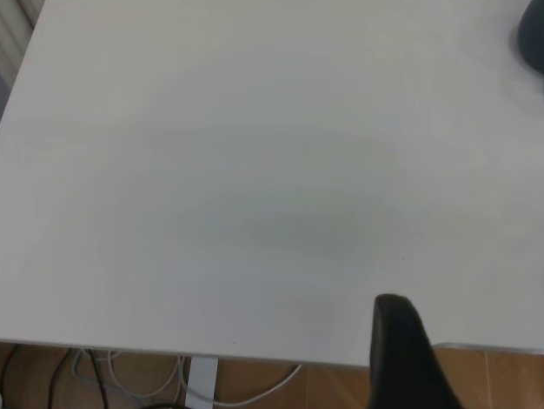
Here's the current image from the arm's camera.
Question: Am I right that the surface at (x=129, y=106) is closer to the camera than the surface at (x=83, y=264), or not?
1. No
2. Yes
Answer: 1

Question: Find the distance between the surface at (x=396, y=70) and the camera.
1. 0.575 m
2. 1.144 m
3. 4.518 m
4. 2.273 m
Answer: 1

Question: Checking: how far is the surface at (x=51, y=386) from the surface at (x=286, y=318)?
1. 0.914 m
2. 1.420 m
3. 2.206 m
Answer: 1

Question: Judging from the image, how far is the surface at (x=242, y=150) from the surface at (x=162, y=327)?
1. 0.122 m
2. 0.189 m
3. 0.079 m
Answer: 2

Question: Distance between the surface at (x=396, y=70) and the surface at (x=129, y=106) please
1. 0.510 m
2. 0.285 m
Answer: 2

